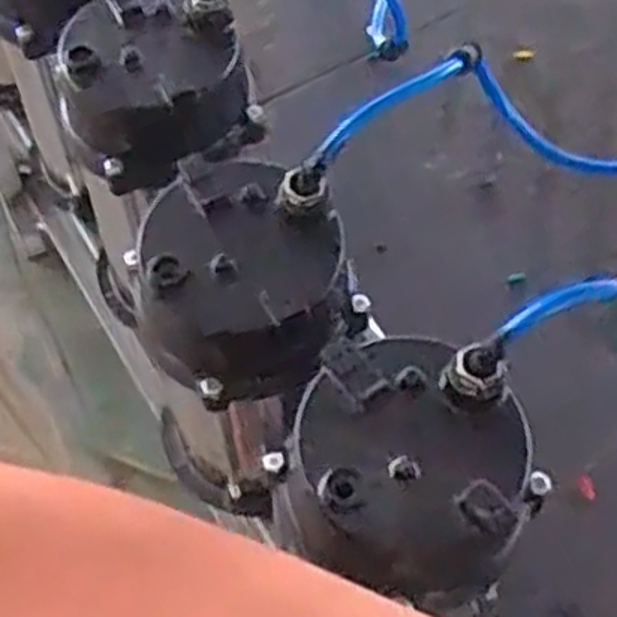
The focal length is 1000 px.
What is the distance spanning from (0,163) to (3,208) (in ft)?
0.296

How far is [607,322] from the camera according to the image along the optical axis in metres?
0.779

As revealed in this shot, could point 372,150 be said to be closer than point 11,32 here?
No

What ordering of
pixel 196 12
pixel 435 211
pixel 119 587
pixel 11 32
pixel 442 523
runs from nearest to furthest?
pixel 119 587 < pixel 442 523 < pixel 196 12 < pixel 11 32 < pixel 435 211

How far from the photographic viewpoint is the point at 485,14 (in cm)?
97.7

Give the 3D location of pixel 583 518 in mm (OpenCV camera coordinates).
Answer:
(197, 149, 738)

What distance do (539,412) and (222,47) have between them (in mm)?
357

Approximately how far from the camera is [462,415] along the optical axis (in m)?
0.502

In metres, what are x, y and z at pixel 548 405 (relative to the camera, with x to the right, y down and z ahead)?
(0.178, 0.070, 0.756)

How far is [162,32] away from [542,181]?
1.300 feet

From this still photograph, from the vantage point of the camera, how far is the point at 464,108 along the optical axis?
2.903 feet

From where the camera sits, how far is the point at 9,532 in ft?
1.038

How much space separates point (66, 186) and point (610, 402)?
473 millimetres

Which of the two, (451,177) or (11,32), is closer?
(11,32)

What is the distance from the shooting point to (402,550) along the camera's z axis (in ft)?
1.552

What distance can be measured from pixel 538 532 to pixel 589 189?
299mm

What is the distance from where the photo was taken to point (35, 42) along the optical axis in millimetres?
667

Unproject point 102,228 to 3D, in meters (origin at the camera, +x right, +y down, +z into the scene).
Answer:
(-0.168, -0.066, 0.812)

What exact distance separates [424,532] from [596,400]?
33.8cm

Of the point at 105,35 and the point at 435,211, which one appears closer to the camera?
the point at 105,35

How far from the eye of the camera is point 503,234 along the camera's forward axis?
0.853m

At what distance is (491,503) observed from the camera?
1.525ft

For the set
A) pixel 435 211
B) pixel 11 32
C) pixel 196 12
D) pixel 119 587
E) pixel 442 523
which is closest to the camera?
pixel 119 587
